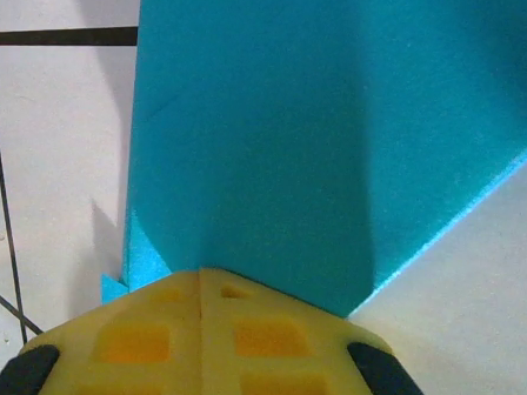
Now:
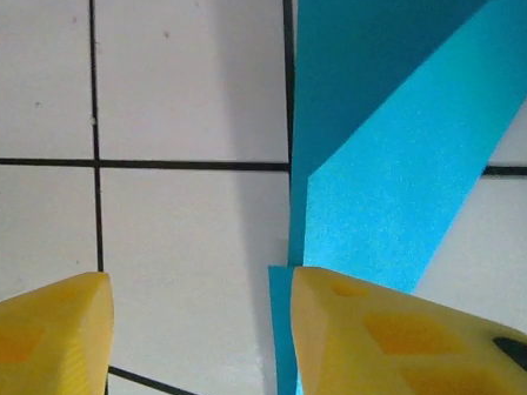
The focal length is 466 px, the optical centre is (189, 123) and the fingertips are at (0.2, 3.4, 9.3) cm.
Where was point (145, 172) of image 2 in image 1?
[20, 50]
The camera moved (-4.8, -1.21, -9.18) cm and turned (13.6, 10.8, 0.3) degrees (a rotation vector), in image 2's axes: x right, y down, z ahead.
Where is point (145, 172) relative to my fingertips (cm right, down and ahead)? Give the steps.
In image 1: (20, 50)
Lens distortion: small
With the camera's turn undone = (20, 50) rotated by (-13.6, -10.8, -0.3) degrees = (-86, 161)
Parallax in x = -86 - 145 = -231 px
Pixels from centre = -86 - 189 = -275 px
Depth = (focal length * move right - pixels from centre * move ahead) / parallax = (466 * (-4.8) - (-275) * (-9.18)) / (-231) = (-2236.8 - 2524.5) / (-231) = -4761.3 / (-231) = 20.6 cm
Right of the camera = (x - centre x) * depth / focal length = (145 - 189) * 20.6 / 466 = -1.9 cm
Down from the camera = (y - centre y) * depth / focal length = (172 - 123) * 20.6 / 466 = 2.2 cm
From the fingertips = (right, down, depth) - fingertips = (-1.9, 2.2, 20.6) - (0.2, 3.4, 9.3) = (-2.1, -1.2, 11.3) cm
Between the fingers? no
